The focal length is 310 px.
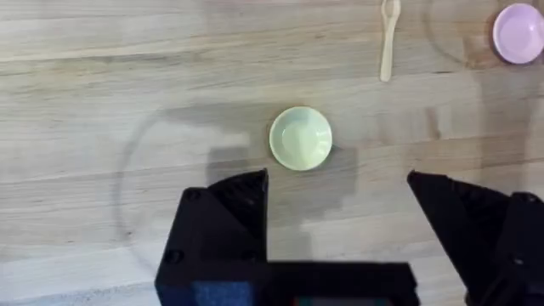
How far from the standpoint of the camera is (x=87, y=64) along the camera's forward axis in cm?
36.2

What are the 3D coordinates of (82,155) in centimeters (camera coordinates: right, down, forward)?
(-22.2, 0.0, 36.6)

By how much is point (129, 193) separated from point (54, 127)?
114mm

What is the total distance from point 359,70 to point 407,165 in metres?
0.143

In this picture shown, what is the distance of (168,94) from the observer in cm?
37.5

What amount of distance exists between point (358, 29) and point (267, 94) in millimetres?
146

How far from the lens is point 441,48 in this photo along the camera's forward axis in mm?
416

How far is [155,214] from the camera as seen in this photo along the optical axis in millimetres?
380

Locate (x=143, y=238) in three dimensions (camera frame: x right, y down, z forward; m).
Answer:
(-0.155, 0.101, 0.379)

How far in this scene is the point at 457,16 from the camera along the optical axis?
0.416 metres

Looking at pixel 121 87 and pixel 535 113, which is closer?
pixel 121 87

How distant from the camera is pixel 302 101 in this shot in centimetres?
39.6

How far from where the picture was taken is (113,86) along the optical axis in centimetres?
36.7

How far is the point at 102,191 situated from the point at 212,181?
13.1 cm

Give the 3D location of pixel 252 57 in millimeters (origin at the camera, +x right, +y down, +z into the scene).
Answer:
(-21, -123, 385)

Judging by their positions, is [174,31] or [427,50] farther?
[427,50]

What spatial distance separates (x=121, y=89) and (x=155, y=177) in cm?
11.2

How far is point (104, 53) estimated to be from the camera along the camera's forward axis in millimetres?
364

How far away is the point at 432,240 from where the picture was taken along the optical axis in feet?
1.401

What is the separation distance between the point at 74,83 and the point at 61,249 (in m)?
0.197
